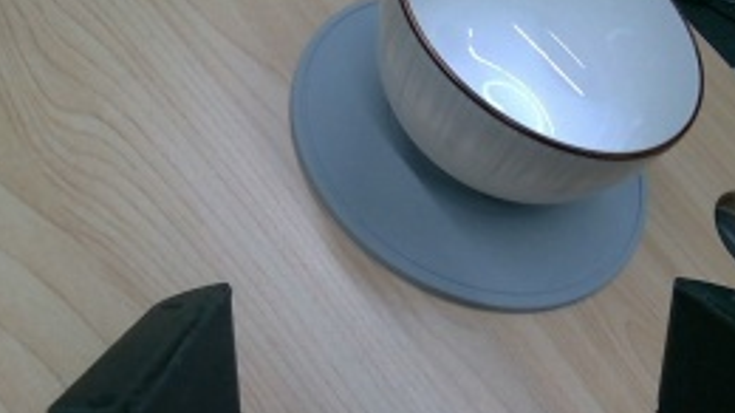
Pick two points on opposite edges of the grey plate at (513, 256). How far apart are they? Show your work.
Physical size: about 14.6 cm
Edge pixels: (295, 77), (604, 281)
Apparent size = sqrt((604 - 295)^2 + (281 - 77)^2) = 370 px
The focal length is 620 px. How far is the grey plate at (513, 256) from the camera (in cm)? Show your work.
Depth = focal length * physical size / apparent size = 620 * 14.6 / 370 = 24.5 cm
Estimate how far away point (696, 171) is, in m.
0.303
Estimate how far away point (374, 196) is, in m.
0.227
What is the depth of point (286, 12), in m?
0.260
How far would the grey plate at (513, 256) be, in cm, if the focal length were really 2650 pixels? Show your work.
Depth = focal length * physical size / apparent size = 2650 * 14.6 / 370 = 104.6 cm
